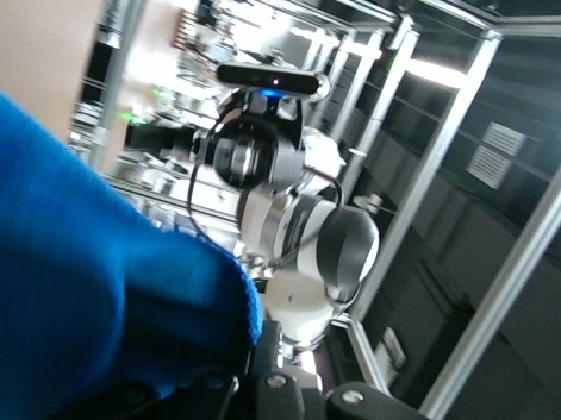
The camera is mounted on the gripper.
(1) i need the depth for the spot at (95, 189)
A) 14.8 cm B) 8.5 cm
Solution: A)
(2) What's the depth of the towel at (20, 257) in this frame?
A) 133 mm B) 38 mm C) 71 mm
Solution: A)
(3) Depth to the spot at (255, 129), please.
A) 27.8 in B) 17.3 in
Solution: B)
